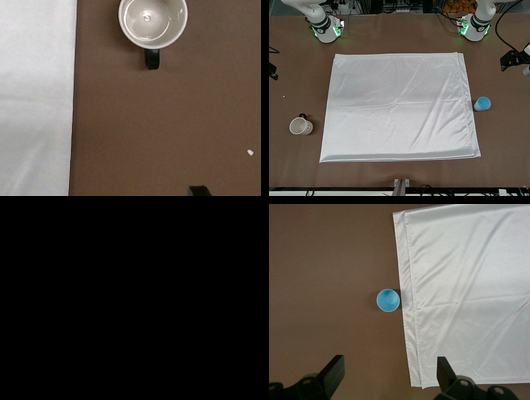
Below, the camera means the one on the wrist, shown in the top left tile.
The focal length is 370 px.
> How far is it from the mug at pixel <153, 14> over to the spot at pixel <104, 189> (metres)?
My estimate is 0.294 m.
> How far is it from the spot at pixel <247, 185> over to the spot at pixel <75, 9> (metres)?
My estimate is 0.400 m.
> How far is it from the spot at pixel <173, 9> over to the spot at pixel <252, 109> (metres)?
My estimate is 0.208 m.
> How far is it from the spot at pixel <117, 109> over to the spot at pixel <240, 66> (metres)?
My estimate is 0.209 m.
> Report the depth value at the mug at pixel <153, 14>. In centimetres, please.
Estimated at 57.7 cm.
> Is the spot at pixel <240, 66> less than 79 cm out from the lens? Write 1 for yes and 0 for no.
1
